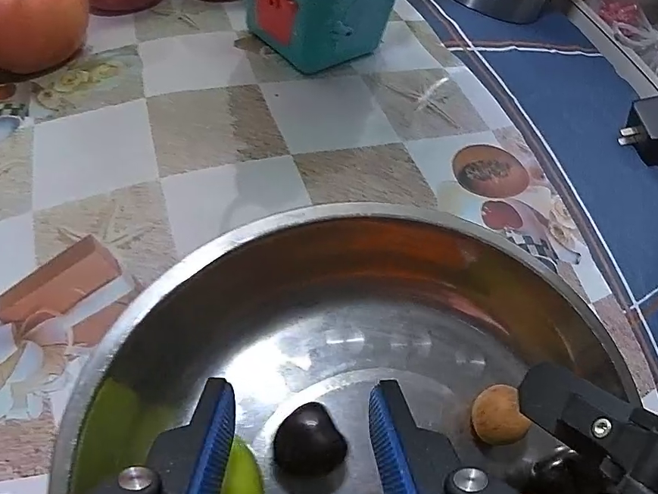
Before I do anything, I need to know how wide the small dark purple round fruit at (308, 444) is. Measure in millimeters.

25 millimeters

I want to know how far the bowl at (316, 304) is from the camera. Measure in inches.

7.7 inches

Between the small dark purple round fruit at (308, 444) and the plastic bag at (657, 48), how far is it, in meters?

0.563 meters

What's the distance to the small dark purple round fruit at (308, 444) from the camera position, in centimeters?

15.2 centimeters

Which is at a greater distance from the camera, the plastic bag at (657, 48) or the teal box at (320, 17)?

The plastic bag

